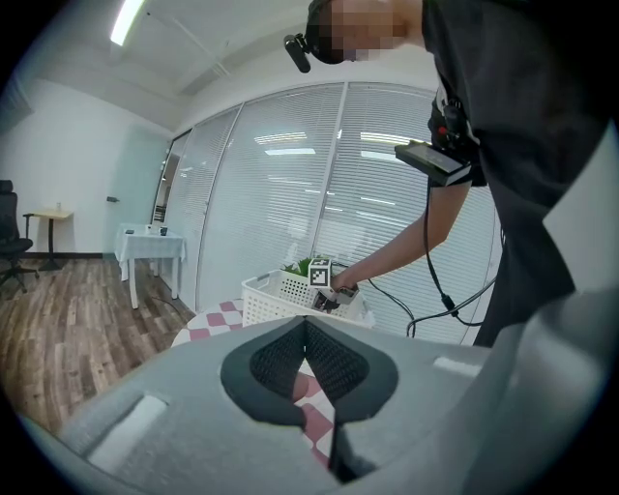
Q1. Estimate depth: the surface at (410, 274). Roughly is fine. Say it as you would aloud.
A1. Twenty-eight inches

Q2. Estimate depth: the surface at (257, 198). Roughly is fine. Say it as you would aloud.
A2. Forty-one inches

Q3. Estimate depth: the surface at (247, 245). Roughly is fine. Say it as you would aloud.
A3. Forty-two inches

